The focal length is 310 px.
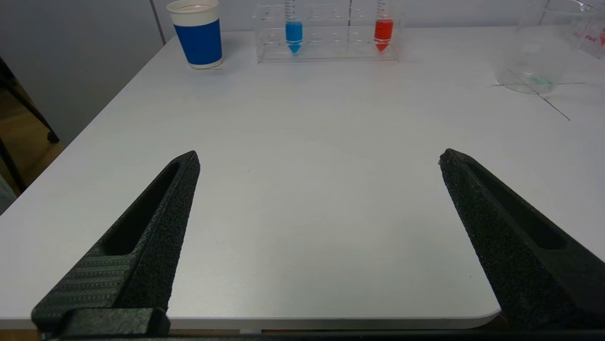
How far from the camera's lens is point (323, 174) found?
12.45 inches

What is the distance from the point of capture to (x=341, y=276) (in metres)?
0.232

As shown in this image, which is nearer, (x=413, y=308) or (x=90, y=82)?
(x=413, y=308)

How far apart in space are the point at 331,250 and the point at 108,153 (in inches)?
11.20

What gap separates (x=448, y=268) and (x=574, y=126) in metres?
0.282

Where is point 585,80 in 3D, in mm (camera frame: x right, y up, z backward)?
(422, 129, -447)

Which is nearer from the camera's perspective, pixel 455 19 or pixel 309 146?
pixel 309 146

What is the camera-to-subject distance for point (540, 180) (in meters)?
0.298

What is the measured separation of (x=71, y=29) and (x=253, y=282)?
0.833 m

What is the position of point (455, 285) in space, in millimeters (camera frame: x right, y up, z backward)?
(115, -86, -223)

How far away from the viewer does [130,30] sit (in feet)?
2.379

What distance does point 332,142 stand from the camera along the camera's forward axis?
35.6cm

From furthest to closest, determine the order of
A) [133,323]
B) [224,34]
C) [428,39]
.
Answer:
[224,34] → [428,39] → [133,323]

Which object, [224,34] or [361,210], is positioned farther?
[224,34]

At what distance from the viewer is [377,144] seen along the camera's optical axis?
1.149 ft

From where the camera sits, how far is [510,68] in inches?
17.92

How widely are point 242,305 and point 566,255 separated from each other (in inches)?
7.69

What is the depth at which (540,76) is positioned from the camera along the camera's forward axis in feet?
1.412

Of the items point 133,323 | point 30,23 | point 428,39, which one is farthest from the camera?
point 30,23

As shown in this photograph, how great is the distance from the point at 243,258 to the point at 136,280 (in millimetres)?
182

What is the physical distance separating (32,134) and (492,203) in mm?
2205

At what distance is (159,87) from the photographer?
1.556ft

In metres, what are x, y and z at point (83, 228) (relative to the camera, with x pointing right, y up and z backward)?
(-0.197, -0.054, -0.275)
